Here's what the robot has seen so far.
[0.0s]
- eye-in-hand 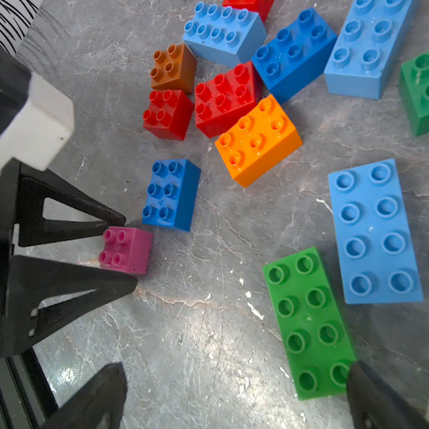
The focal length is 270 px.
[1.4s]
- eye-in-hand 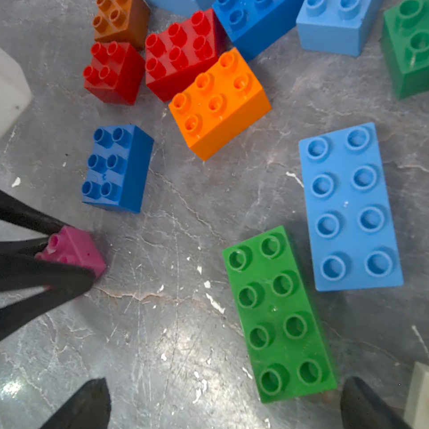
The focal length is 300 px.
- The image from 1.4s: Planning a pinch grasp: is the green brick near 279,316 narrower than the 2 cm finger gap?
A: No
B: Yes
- A
